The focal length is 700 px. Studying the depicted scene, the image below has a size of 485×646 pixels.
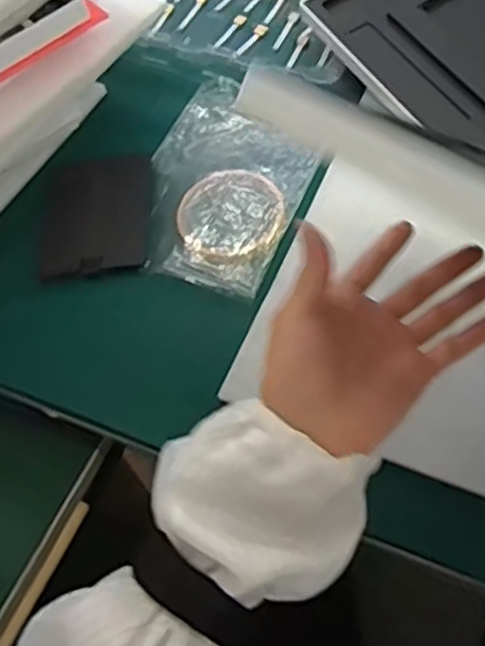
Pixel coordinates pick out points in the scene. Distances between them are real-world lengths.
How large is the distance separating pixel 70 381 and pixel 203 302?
0.118 meters

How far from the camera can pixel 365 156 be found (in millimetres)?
578

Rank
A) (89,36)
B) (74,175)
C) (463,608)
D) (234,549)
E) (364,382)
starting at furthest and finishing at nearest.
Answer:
(463,608) > (74,175) > (89,36) > (364,382) > (234,549)

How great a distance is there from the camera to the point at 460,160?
0.554 metres

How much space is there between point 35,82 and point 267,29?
0.870ft

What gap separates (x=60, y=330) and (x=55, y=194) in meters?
0.120

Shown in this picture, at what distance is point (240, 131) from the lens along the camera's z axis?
0.625 metres

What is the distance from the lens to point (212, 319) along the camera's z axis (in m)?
0.570

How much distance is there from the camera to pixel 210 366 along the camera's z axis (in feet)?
1.871

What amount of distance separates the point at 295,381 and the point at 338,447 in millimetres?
39

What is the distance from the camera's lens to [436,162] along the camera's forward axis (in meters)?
0.561

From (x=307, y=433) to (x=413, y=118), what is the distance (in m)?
0.339

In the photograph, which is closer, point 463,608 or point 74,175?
point 74,175

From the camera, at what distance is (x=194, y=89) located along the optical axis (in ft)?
2.152

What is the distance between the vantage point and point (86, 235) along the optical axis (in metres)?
0.588

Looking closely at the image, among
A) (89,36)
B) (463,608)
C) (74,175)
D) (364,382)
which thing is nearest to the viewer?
(364,382)

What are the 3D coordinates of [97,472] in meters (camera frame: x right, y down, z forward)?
(-0.106, 0.109, 0.562)

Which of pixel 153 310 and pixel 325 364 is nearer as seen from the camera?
pixel 325 364

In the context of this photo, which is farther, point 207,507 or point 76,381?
point 76,381

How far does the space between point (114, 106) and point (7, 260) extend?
0.597 ft

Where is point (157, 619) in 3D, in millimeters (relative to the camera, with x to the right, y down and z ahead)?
(-38, 136, 354)

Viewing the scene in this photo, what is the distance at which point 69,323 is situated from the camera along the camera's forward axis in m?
0.579

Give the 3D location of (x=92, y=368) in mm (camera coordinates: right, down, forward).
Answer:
(-116, 34, 578)
